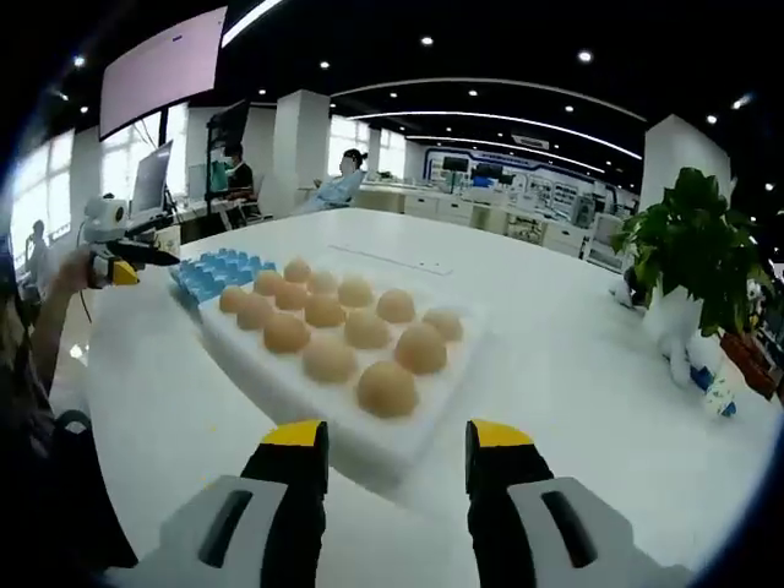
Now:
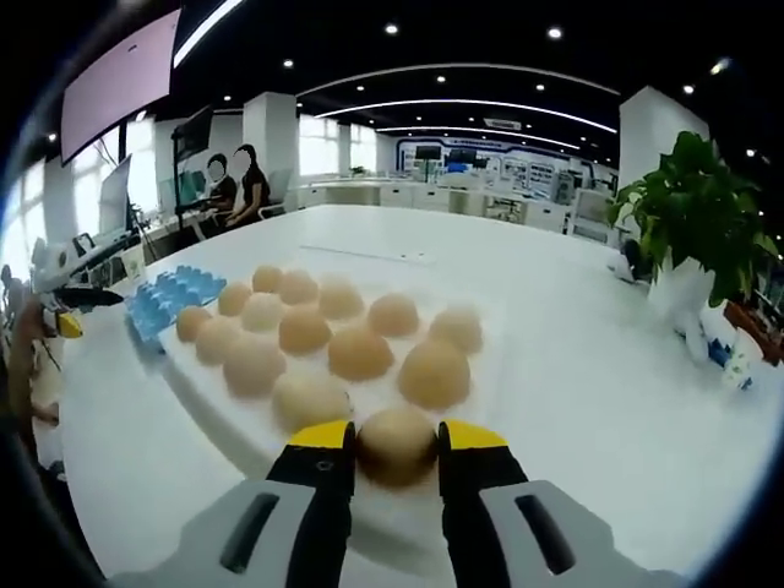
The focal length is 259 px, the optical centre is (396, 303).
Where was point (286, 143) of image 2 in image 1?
[316, 142]
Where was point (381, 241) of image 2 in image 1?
[405, 249]
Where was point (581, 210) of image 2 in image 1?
[599, 234]
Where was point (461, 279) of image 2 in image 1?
[470, 287]
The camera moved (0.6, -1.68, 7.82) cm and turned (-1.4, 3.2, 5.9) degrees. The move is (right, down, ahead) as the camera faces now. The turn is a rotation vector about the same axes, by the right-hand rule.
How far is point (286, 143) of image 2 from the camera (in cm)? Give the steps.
Match in image 1: (316, 142)
Lens distortion: too large to triangulate
Depth by eye ~ 361.1 cm
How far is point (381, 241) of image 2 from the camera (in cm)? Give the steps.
Match in image 1: (405, 249)
Lens distortion: small
Corrected for the turn = (405, 249) rotated by (1.4, -3.2, -5.9) degrees = (385, 242)
Shift in x = 385 - 381 = 4 px, too small to triangulate
Depth by eye ~ 55.4 cm
